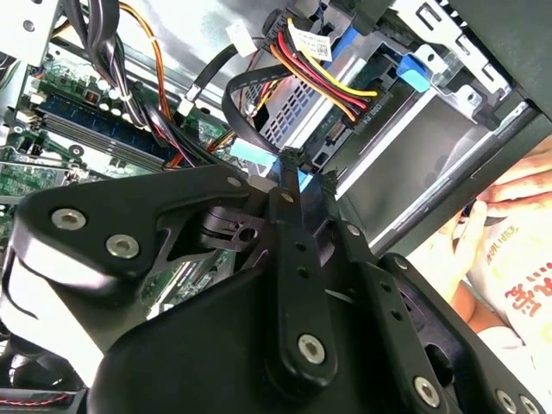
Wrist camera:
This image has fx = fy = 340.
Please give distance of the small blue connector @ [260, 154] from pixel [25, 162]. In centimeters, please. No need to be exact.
Best guess: 22 cm.
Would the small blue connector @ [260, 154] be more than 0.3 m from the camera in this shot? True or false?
False
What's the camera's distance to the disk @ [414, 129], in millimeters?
Around 246 mm.
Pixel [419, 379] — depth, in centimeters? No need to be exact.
Depth: 7 cm.
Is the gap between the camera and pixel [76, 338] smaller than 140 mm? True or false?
True
